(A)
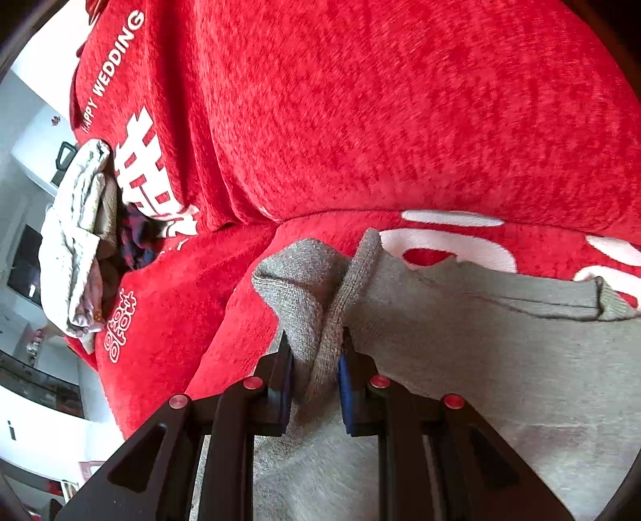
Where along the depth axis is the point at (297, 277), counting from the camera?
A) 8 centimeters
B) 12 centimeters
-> B
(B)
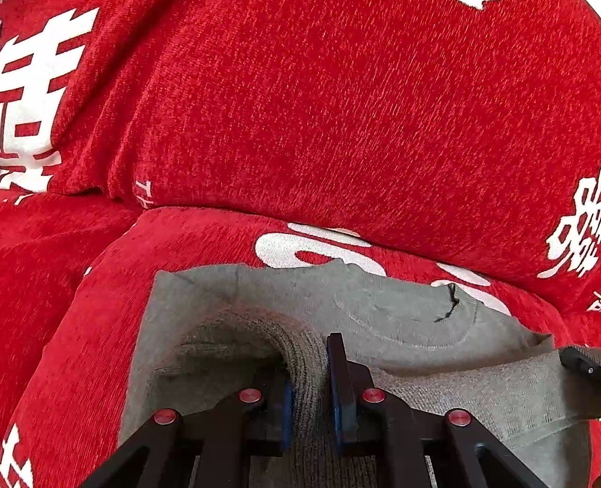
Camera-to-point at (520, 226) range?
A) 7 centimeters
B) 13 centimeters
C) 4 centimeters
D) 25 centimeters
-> D
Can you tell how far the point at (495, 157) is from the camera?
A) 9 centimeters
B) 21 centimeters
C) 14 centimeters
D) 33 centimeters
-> B
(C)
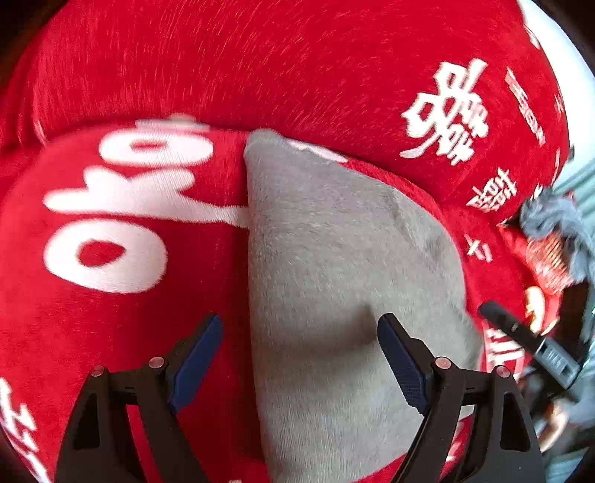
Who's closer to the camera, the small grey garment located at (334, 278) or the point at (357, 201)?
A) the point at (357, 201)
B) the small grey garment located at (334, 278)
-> B
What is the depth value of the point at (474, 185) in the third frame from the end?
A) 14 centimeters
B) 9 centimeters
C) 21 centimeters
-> A
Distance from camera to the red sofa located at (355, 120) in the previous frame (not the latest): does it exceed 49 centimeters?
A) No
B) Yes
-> A
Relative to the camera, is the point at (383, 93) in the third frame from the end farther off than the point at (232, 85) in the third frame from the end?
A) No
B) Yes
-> A
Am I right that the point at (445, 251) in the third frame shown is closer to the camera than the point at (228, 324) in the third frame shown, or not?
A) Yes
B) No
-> B
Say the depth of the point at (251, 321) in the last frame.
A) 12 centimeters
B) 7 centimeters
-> A
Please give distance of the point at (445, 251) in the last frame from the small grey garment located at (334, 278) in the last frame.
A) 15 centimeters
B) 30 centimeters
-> A
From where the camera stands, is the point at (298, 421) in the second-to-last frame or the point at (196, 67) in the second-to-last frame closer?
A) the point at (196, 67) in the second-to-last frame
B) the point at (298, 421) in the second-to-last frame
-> B
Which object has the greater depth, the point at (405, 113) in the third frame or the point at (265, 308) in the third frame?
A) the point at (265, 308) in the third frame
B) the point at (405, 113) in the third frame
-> B
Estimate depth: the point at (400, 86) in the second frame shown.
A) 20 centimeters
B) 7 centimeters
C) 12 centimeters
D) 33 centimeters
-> A
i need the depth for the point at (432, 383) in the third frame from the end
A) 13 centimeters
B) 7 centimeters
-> A
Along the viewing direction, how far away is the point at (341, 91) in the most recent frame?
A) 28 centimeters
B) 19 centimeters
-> B
